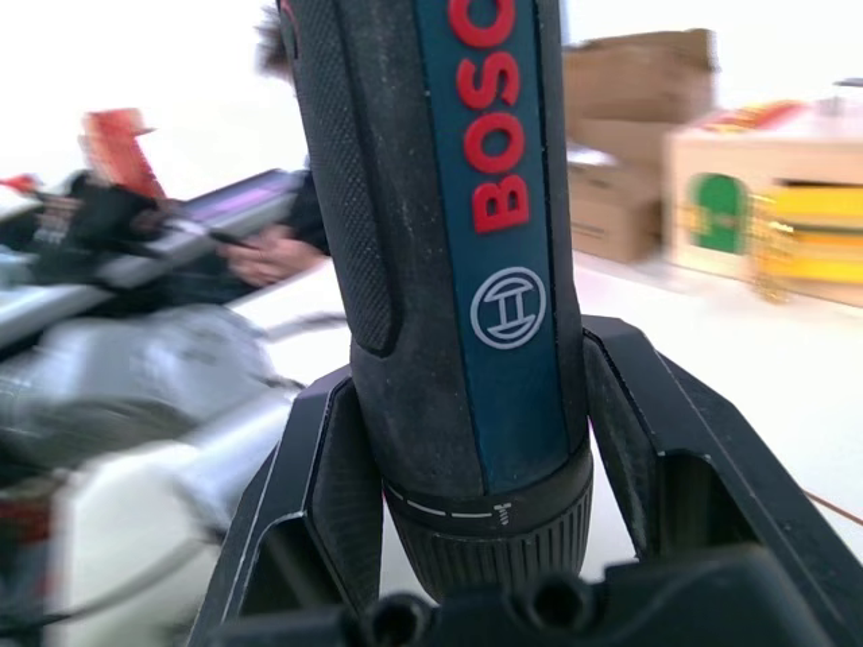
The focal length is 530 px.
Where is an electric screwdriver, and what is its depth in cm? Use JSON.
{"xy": [433, 107], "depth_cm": 5.8}
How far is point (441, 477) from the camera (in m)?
0.077
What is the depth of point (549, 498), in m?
0.082
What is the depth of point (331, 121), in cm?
6.2
